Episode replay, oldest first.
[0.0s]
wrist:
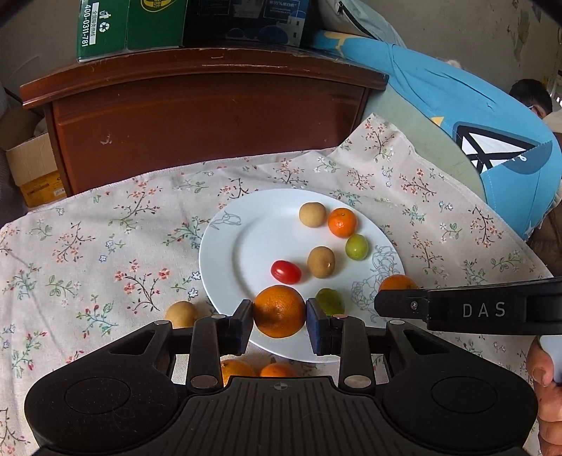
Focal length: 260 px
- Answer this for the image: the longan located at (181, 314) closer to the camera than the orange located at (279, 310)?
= no
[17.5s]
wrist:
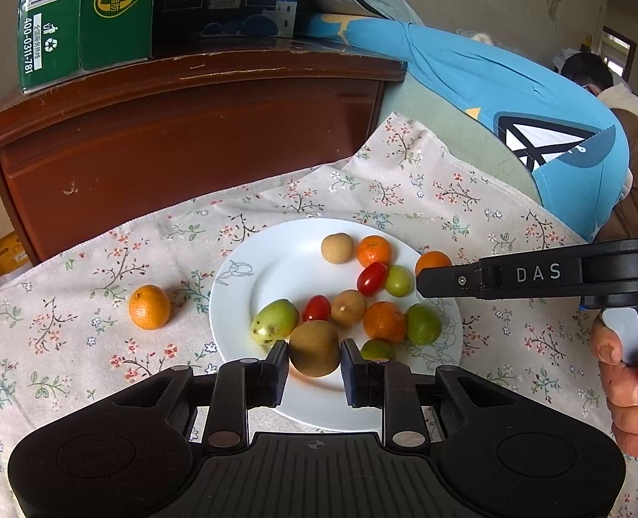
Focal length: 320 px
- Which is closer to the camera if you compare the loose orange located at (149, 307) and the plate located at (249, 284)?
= loose orange
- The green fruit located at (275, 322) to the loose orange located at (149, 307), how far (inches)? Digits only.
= 3.6
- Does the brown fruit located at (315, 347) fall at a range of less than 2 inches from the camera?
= no
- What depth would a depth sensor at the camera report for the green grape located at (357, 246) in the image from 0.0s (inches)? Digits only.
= 10.2
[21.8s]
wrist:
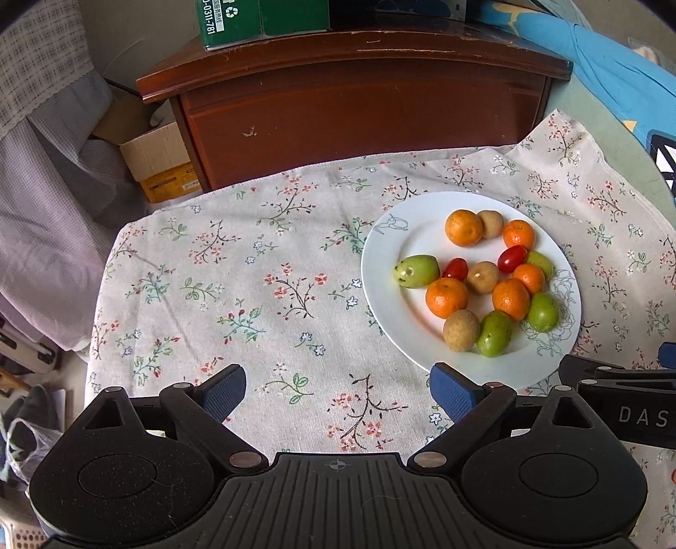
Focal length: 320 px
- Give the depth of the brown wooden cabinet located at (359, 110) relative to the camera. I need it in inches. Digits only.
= 11.5
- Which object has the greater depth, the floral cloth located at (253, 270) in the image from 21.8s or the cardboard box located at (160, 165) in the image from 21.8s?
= cardboard box
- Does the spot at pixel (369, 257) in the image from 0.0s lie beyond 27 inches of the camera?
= no
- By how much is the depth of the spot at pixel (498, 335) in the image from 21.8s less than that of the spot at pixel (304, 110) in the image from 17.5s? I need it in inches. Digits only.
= 5.0
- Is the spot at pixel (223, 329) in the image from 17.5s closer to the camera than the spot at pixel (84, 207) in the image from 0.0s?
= yes
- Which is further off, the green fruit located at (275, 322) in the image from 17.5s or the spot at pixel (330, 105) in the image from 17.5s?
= spot at pixel (330, 105) in the image from 17.5s
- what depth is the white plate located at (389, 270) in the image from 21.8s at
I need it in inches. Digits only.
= 10.0
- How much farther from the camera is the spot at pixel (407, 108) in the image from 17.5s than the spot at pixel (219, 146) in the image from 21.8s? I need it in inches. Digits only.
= 3.2
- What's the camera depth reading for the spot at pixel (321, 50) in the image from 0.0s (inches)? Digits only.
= 16.6
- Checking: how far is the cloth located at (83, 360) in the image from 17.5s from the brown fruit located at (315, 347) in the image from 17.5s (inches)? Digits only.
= 7.2
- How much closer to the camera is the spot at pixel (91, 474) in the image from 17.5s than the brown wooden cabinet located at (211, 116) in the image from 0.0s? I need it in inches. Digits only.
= 9.7
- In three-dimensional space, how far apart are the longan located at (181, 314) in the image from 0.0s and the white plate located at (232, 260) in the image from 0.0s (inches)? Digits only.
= 3.0
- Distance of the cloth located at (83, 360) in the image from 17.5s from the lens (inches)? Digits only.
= 7.1
